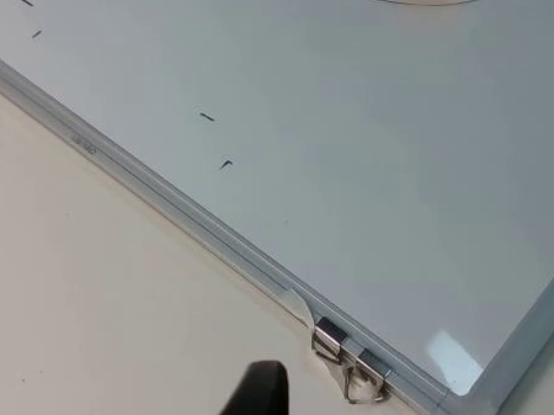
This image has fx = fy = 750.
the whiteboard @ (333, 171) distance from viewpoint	48 centimeters.
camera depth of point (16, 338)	43 centimeters.
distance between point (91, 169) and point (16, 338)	12 centimeters.
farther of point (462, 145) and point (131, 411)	Point (462, 145).
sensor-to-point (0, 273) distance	46 centimeters.
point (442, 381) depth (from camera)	40 centimeters.
